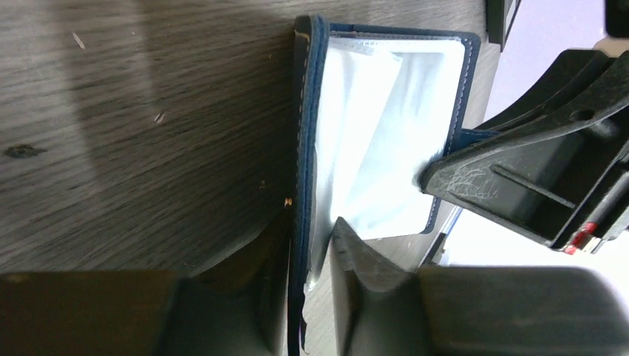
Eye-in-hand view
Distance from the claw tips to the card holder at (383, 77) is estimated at 7.0 centimeters.
